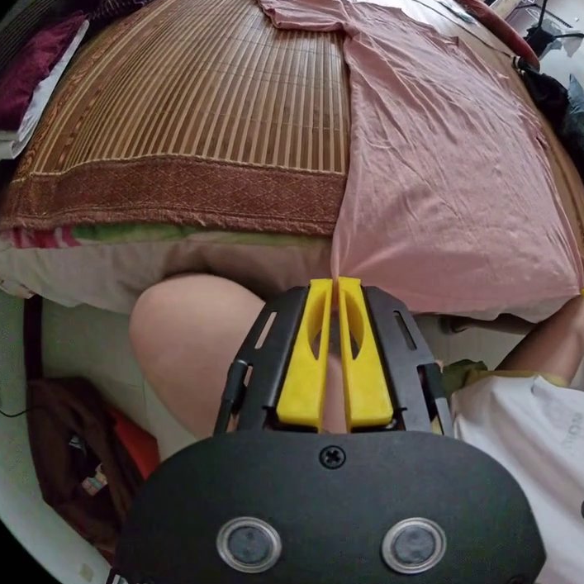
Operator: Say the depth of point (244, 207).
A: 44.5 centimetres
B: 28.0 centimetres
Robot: B
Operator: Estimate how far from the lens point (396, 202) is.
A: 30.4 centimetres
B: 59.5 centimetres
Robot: A
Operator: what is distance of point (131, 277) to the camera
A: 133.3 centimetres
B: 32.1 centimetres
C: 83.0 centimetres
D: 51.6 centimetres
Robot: B
